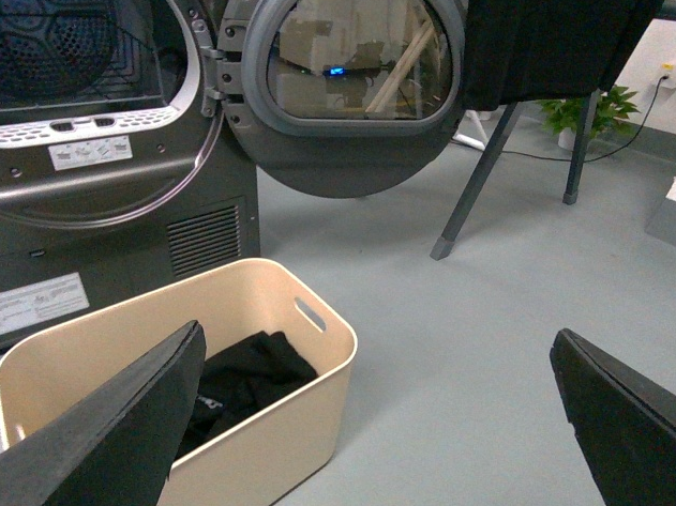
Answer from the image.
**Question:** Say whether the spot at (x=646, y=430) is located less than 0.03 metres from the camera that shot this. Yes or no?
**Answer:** No

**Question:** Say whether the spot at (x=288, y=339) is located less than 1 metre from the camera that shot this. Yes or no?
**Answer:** Yes

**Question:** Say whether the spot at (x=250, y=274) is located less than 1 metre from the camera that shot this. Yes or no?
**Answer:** Yes

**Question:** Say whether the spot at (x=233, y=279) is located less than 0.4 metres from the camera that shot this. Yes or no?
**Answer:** No

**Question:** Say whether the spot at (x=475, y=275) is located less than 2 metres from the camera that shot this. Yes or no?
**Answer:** Yes

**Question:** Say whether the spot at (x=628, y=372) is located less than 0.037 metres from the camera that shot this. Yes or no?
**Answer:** No

